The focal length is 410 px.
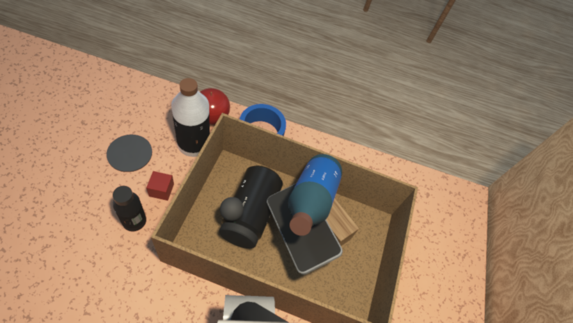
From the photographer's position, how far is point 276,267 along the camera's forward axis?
0.738 metres

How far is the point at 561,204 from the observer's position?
0.653m

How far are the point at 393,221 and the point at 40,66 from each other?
82.0 cm

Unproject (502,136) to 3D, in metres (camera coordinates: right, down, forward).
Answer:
(1.007, -0.118, 1.904)

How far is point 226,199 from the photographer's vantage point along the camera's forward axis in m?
0.677

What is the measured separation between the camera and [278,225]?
0.687 meters

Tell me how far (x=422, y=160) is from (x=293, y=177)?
1.090 metres

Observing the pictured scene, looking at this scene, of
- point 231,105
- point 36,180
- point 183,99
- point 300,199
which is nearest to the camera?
point 300,199

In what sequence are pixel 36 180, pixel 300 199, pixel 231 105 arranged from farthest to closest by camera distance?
pixel 231 105 → pixel 36 180 → pixel 300 199

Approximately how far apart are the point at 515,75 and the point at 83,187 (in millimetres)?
2148

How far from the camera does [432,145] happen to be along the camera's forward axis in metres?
1.817

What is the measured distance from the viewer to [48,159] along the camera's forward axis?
78.5 cm

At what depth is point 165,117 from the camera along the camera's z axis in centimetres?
87.3

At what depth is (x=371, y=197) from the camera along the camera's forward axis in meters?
0.800

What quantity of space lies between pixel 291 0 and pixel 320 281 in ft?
5.913

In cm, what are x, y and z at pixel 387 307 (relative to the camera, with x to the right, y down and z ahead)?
(15.6, 22.4, 62.9)

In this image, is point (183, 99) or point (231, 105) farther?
point (231, 105)

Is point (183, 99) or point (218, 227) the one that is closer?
point (183, 99)

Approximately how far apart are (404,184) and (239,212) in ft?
0.975

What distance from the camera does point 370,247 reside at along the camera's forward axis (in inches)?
30.88

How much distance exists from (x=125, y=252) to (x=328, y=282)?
1.193 feet

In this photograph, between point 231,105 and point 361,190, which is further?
point 231,105

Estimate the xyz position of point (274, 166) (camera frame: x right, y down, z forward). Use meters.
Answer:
(-0.024, 0.011, 0.834)
